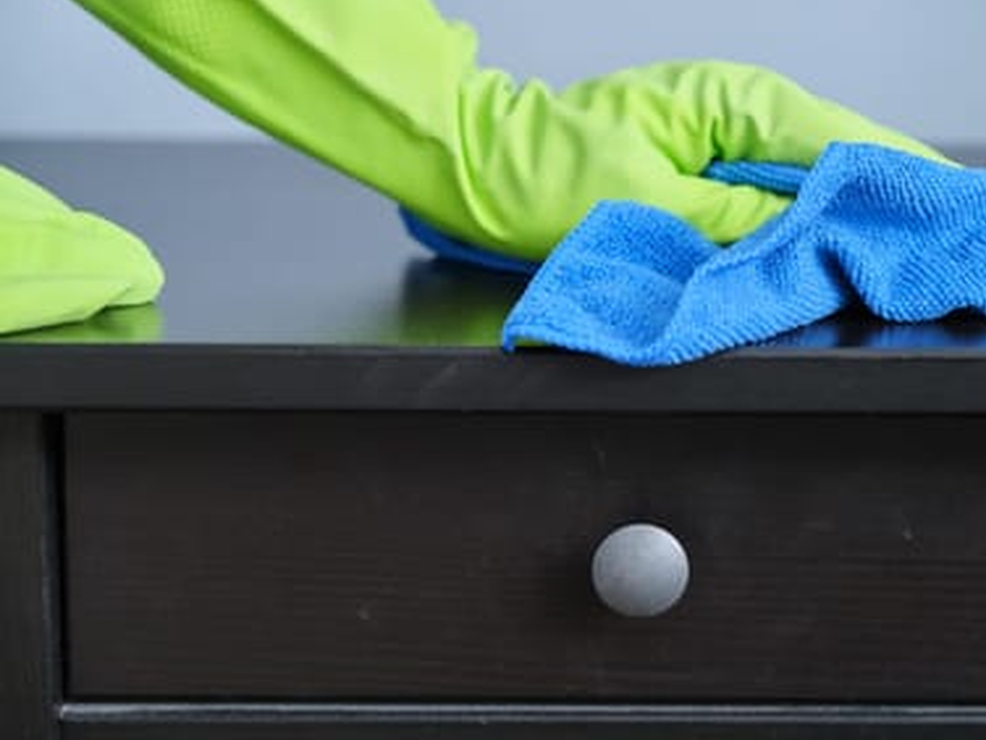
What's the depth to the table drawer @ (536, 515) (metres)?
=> 1.269 metres.
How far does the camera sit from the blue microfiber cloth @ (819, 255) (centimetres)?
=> 129.2 centimetres.
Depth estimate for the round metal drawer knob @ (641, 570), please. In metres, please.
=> 1.250 metres.
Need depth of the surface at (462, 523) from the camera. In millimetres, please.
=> 1270 millimetres.
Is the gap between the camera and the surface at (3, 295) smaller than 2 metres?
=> Yes.
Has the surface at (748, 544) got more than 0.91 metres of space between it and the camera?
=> Yes.
